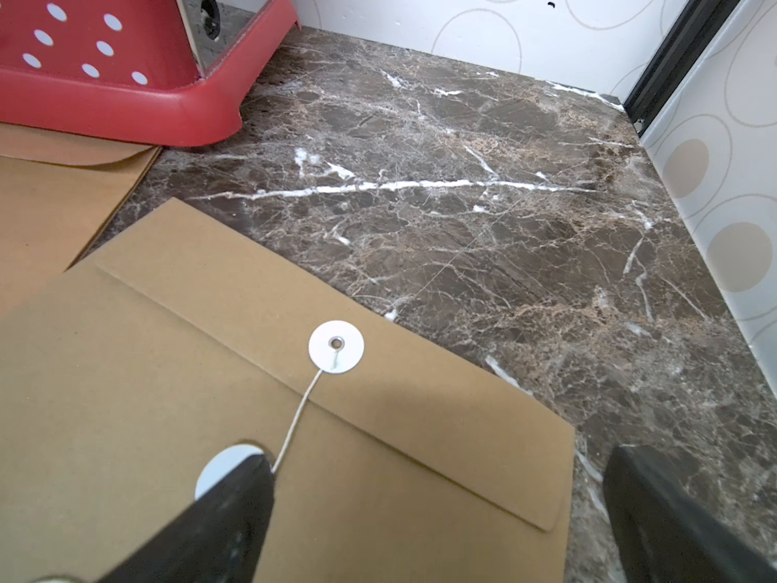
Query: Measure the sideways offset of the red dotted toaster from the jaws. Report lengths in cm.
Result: Left 15.1 centimeters
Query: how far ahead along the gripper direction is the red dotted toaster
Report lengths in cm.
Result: Around 12.7 centimeters
